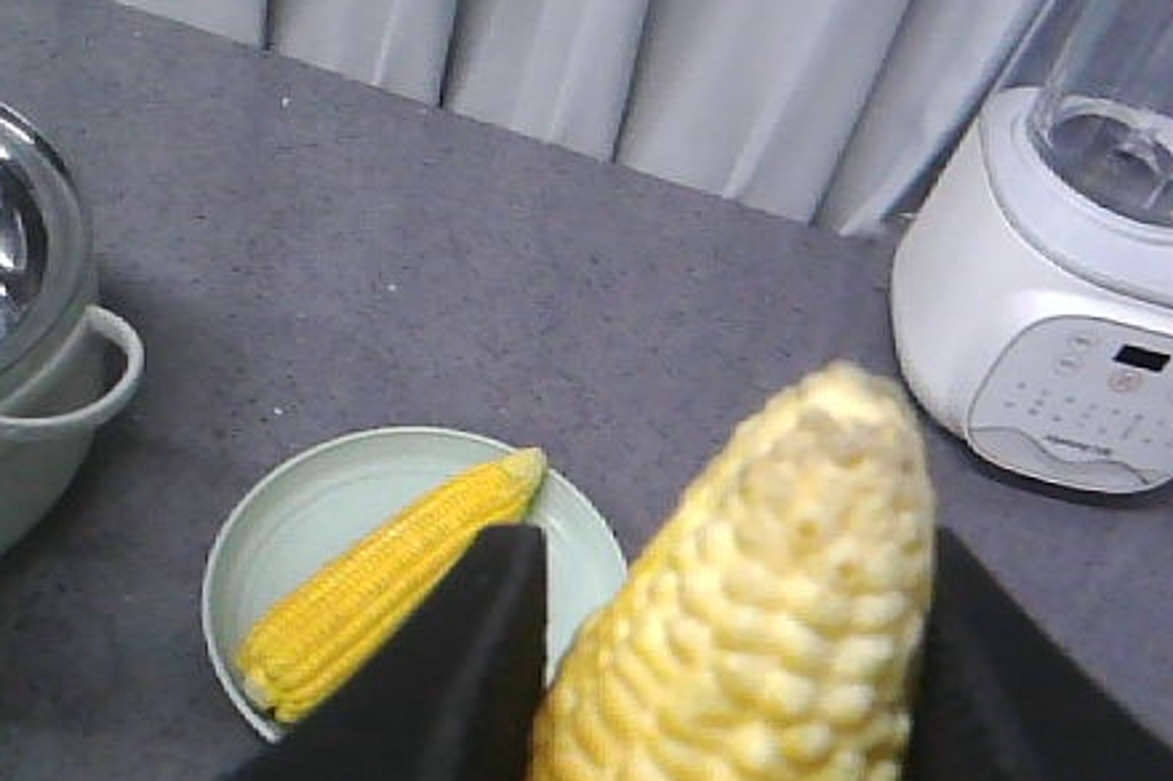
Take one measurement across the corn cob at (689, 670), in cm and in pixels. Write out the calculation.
Real span ~ 2.8 cm
Edge pixels: (562, 662), (908, 686)
Span in pixels = sqrt((908 - 562)**2 + (686 - 662)**2) = 347 px
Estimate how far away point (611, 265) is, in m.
0.866
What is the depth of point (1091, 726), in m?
0.085
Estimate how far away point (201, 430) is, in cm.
67.8
